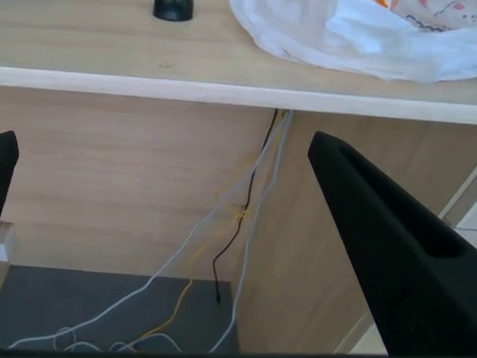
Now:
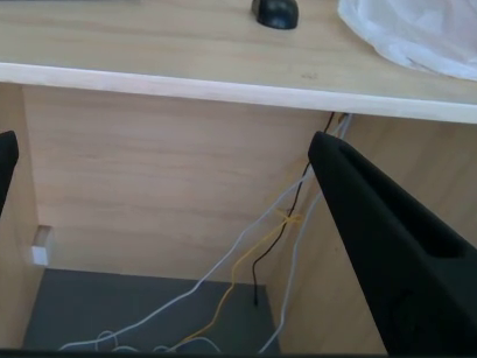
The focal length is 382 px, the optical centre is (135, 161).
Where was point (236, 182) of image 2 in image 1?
[188, 178]
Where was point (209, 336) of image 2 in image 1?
[168, 332]
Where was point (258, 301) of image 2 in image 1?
[220, 297]
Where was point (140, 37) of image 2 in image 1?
[18, 31]
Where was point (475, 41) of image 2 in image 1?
[319, 31]
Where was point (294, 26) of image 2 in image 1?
[189, 18]
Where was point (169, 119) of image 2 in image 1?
[115, 115]
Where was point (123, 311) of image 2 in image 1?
[82, 307]
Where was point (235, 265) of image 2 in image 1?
[190, 261]
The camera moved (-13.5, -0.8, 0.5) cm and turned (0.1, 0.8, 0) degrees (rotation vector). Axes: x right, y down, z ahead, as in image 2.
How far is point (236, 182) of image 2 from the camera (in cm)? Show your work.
Same point in image 1: (188, 178)
Lens distortion: small
Corrected for the turn = (188, 178) rotated by (-0.1, -0.8, 0) degrees = (183, 179)
Shift in x = 183 - 236 = -53 px
Pixels from centre = 183 - 135 = 48 px
Depth = (focal length * move right - pixels from centre * move ahead) / shift = (382 * (-13.5) - 48 * 0.5) / (-53) = (-5157 - 24) / (-53) = -5181 / (-53) = 97.8 cm
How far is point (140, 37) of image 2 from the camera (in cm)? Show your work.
Same point in image 1: (18, 31)
Lens distortion: small
Corrected for the turn = (18, 31) rotated by (-0.1, -0.8, 0) degrees = (12, 31)
Shift in x = 12 - 140 = -128 px
Pixels from centre = 12 - 135 = -123 px
Depth = (focal length * move right - pixels from centre * move ahead) / shift = (382 * (-13.5) - (-123) * 0.5) / (-128) = (-5157 - (-61.5)) / (-128) = -5095.5 / (-128) = 39.8 cm
